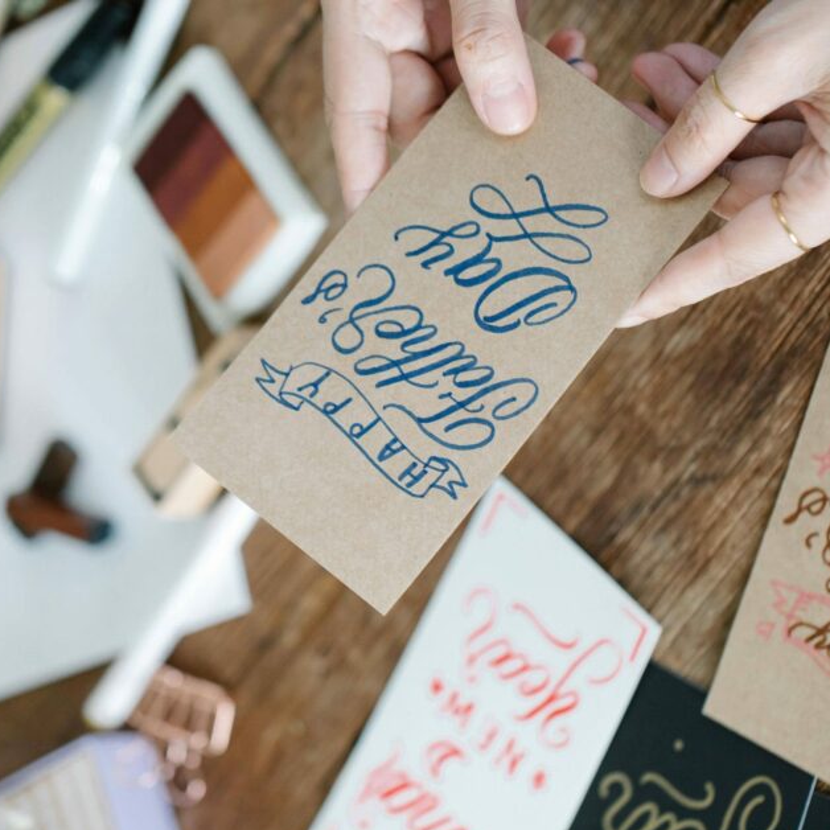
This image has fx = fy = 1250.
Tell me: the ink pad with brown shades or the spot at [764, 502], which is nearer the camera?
spot at [764, 502]
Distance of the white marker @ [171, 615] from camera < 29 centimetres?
No.
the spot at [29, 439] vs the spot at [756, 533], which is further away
spot at [29, 439]
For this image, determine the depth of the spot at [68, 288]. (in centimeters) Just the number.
45.8
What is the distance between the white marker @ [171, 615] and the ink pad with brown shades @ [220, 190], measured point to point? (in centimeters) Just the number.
13.6
